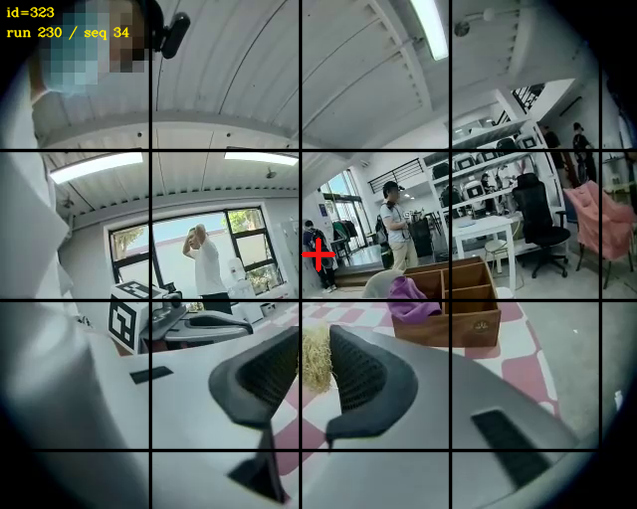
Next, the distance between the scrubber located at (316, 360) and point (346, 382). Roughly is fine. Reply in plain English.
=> Point (346, 382) lies at a distance from the scrubber located at (316, 360) of about 0.03 meters.
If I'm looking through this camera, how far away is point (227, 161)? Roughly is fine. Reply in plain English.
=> The estimated depth of point (227, 161) from the camera is 2.17 meters.
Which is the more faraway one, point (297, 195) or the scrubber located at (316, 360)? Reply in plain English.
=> In terms of distance to the camera, between point (297, 195) and the scrubber located at (316, 360) the larger belongs to point (297, 195).
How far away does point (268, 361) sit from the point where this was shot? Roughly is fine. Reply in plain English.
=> The depth of point (268, 361) is 0.07 meters.
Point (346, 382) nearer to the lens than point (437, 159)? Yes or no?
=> yes
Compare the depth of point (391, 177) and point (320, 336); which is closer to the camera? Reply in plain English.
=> Between point (391, 177) and point (320, 336), the one that comes first in depth is point (320, 336).
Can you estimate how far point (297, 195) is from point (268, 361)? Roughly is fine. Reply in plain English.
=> The straight-line distance between point (268, 361) and point (297, 195) is 4.55 meters.
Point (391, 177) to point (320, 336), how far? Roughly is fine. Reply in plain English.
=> distance from point (391, 177) to point (320, 336) is roughly 6.07 meters
